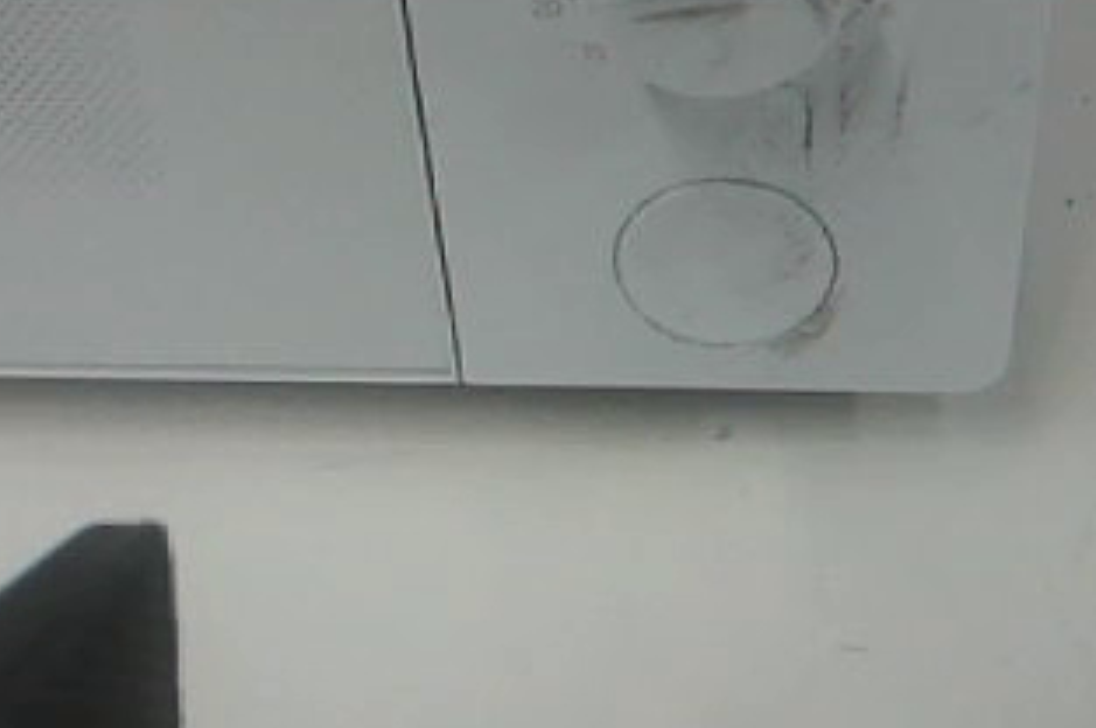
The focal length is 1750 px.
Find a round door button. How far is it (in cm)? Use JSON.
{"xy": [723, 257], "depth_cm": 28.2}
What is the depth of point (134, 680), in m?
0.106
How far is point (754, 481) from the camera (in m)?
0.309
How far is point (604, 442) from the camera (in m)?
0.317
